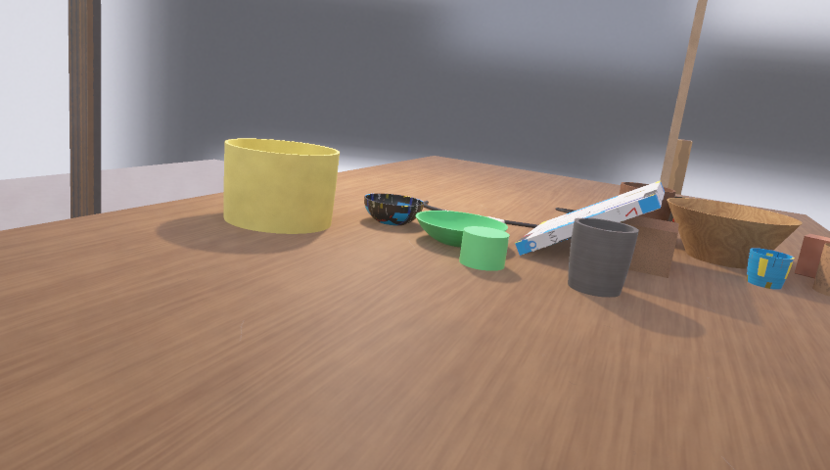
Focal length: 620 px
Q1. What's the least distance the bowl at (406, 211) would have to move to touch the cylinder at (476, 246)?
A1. About 13 centimetres

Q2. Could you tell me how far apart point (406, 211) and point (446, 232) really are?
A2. About 10 centimetres

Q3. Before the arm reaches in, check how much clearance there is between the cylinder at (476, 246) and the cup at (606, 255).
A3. About 7 centimetres

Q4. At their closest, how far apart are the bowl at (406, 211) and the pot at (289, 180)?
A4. About 5 centimetres

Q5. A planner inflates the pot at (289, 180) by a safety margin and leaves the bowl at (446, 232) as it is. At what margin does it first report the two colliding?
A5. About 11 centimetres

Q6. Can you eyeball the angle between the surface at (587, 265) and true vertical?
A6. About 5 deg

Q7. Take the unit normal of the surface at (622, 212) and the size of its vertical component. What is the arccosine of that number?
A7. About 90 deg

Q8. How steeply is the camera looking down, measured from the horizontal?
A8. About 13 deg

